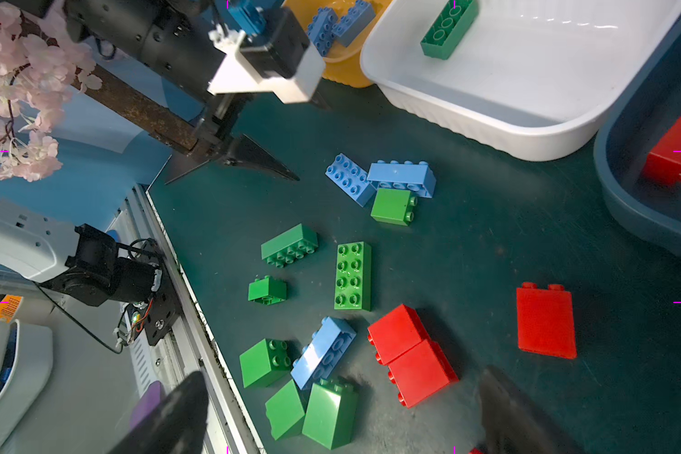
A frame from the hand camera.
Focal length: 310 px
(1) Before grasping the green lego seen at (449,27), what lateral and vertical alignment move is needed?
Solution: 134 mm right, 104 mm up.
